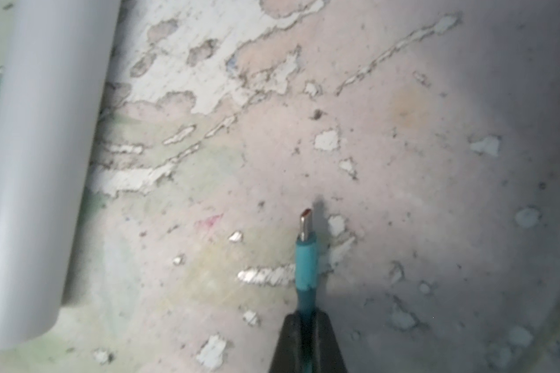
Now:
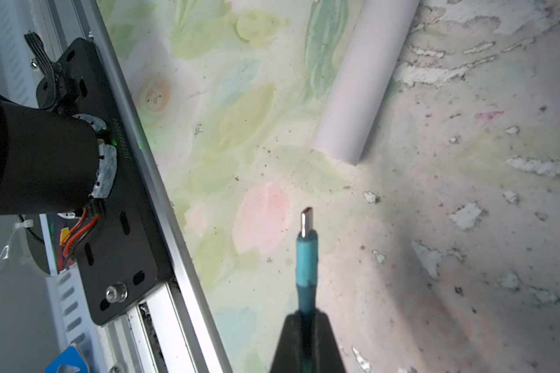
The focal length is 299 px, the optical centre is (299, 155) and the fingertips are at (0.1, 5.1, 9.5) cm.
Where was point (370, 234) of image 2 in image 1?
out of view
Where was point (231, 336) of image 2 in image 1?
out of view
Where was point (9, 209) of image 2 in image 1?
out of view
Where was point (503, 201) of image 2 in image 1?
[245, 326]
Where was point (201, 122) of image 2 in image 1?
out of view
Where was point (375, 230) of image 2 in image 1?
out of view
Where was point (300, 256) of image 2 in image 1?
out of view
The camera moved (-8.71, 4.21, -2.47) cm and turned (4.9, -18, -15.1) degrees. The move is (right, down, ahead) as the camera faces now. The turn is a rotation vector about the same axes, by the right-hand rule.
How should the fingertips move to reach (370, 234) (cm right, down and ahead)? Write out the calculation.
In image 1: out of view, so can't triangulate
Estimated depth ~ 14.5 cm
Right of the camera ~ 3.4 cm
Down from the camera ~ 3.6 cm
From the fingertips = (right, down, depth) - fingertips = (3.4, 3.6, 14.5) - (0.1, 5.1, 9.5) = (3.3, -1.5, 5.0) cm
Between the fingers? no
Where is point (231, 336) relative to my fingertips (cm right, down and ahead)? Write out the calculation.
In image 1: out of view, so can't triangulate
Estimated depth ~ 17.0 cm
Right of the camera ~ -3.9 cm
Down from the camera ~ 9.6 cm
From the fingertips = (right, down, depth) - fingertips = (-3.9, 9.6, 17.0) - (0.1, 5.1, 9.5) = (-4.0, 4.5, 7.5) cm
Between the fingers? no
